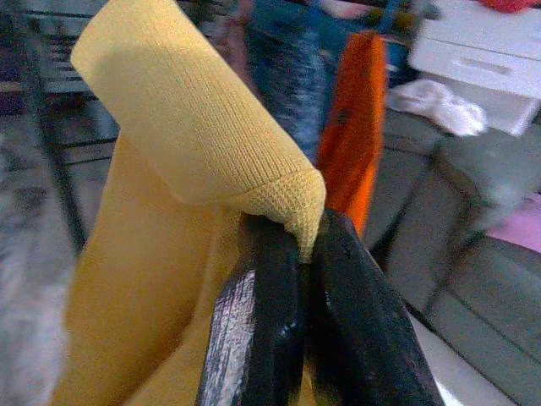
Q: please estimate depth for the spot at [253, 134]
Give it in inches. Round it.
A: Looks like 3 inches.
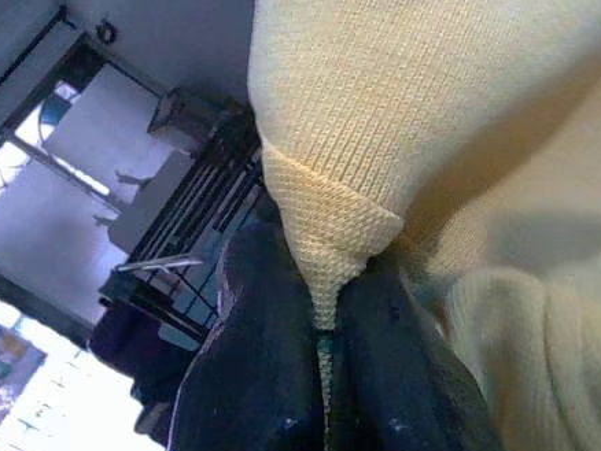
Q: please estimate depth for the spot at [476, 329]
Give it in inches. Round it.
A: Looks like 4 inches.
